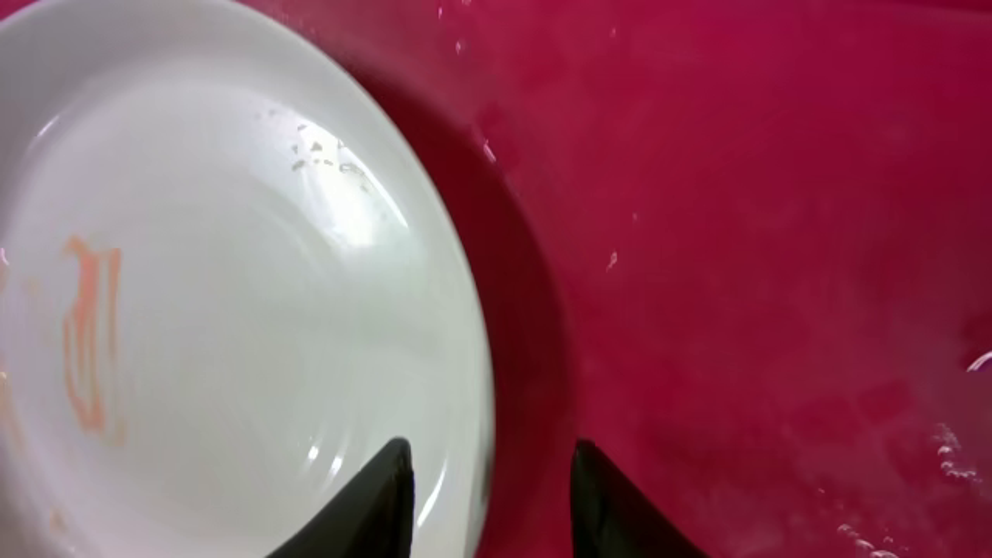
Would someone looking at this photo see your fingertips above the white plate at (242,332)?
no
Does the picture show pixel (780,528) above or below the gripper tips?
below
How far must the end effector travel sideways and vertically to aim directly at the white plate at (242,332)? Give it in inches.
left 2.6 / up 0.1
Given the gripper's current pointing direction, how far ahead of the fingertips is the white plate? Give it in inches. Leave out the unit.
1.7
